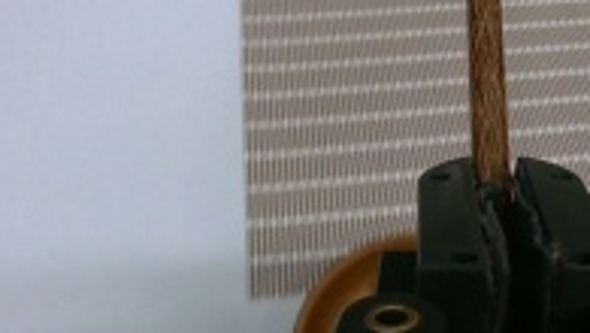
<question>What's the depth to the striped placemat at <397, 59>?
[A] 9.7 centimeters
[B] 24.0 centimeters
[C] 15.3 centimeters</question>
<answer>B</answer>
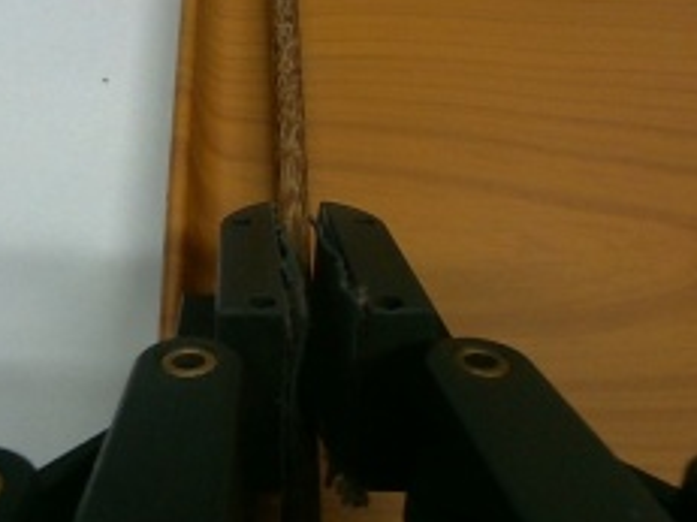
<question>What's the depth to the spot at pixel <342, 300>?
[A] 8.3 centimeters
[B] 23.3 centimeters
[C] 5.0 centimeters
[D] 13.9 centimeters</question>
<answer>A</answer>
